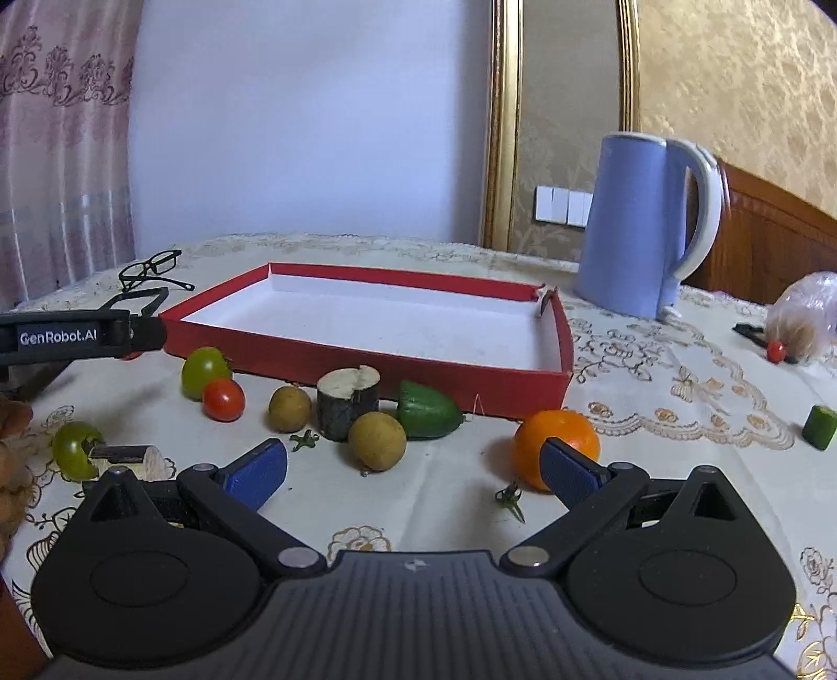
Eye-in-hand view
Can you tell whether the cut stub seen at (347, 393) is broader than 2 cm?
yes
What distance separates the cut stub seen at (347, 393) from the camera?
approx. 20.1 cm
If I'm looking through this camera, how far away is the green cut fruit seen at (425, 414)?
approx. 20.2 cm
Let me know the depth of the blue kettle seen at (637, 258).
approx. 40.7 cm
